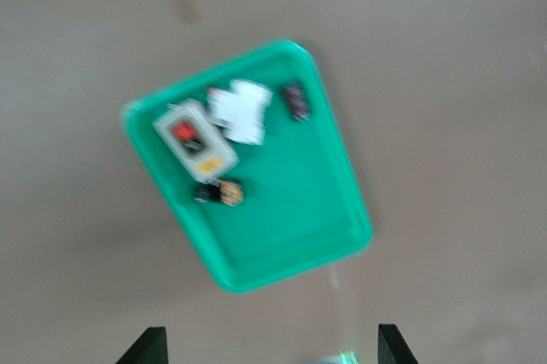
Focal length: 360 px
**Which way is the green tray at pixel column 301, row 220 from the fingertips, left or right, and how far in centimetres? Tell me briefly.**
Approximately 1.6 centimetres to the right.

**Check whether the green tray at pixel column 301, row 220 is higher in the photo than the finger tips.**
Yes.

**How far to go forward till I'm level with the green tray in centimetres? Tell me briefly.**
The green tray is 40.3 centimetres ahead.

